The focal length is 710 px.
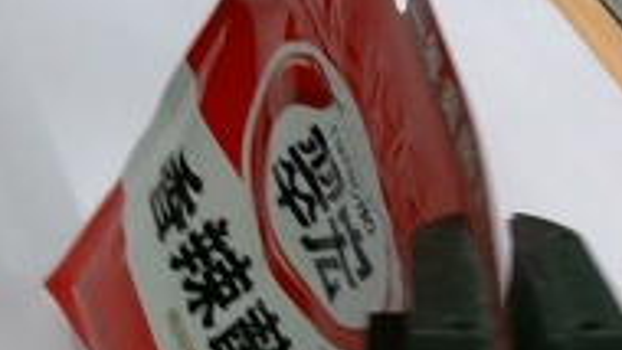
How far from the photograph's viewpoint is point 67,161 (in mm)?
341

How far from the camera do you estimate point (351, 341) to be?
17.3 centimetres

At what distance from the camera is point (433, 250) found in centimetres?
9.8

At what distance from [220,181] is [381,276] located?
0.225ft

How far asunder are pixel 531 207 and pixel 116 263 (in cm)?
24.2

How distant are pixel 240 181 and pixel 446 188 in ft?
0.298

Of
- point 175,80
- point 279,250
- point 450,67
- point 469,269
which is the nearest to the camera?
point 469,269

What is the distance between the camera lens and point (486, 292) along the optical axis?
0.278ft

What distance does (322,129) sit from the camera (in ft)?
0.573

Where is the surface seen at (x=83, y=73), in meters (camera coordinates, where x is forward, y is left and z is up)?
(0.377, 0.110, 0.049)

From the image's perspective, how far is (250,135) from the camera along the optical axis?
19.9 centimetres

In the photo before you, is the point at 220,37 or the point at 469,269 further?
the point at 220,37

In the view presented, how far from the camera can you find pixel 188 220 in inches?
8.77

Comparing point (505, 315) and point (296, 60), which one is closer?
point (505, 315)

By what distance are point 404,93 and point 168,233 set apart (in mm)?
117

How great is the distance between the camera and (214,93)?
0.691 ft

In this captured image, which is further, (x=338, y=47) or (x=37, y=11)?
(x=37, y=11)

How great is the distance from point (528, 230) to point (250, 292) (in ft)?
0.372

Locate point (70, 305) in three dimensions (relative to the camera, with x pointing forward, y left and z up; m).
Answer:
(0.282, 0.089, -0.050)

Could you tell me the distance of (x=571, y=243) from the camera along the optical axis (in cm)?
9.5

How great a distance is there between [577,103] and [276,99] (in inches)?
13.53

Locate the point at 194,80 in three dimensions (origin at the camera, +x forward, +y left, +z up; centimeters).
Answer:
(21.7, 3.3, 2.7)

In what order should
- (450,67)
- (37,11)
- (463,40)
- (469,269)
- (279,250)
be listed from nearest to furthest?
1. (469,269)
2. (450,67)
3. (279,250)
4. (37,11)
5. (463,40)
